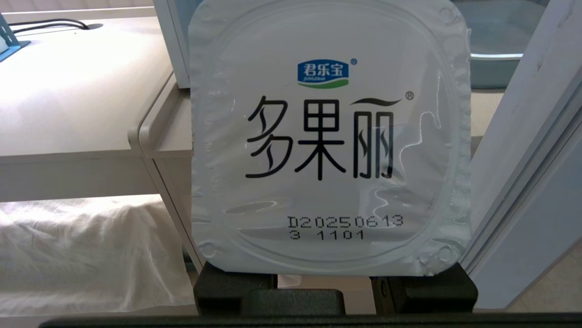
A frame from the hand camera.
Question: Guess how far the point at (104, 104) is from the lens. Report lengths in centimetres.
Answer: 51 cm.

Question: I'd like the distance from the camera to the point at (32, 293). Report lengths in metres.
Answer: The depth is 0.77 m.

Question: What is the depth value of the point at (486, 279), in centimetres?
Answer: About 20 cm.

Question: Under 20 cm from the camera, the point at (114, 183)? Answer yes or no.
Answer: no

